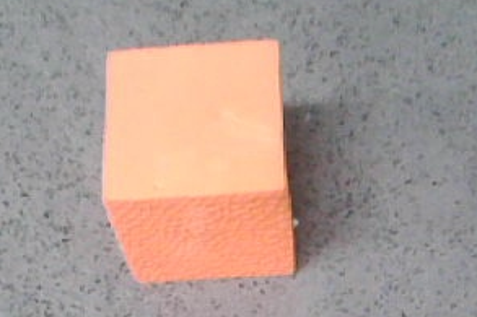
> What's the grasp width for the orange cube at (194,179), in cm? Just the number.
5.7
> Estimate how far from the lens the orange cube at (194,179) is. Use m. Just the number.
0.248
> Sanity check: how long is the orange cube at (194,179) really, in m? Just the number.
0.082
